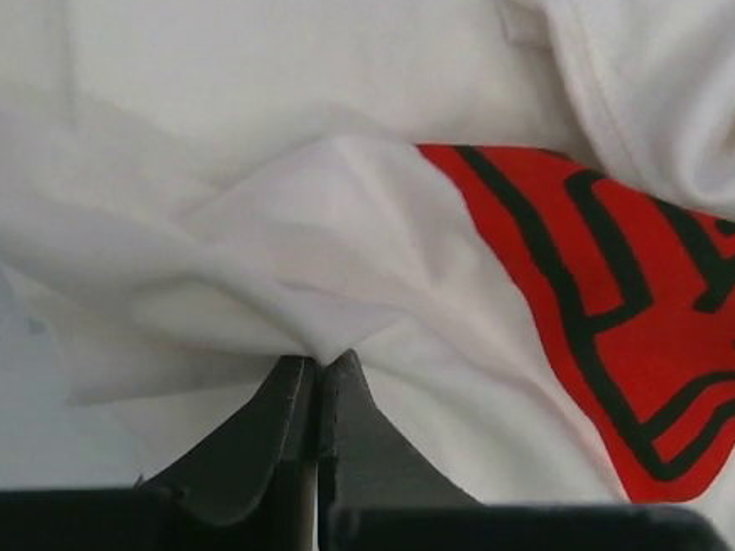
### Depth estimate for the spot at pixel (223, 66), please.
It's about 7 inches away.

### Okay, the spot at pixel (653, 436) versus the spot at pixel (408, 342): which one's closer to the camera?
The spot at pixel (408, 342) is closer.

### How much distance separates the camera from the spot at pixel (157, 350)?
Around 7 inches.

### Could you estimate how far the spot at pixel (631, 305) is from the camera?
Roughly 7 inches.

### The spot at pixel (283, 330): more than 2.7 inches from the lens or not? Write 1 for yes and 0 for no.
1

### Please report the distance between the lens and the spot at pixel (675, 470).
Approximately 8 inches.

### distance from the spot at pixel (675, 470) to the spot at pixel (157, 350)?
Just about 6 inches.

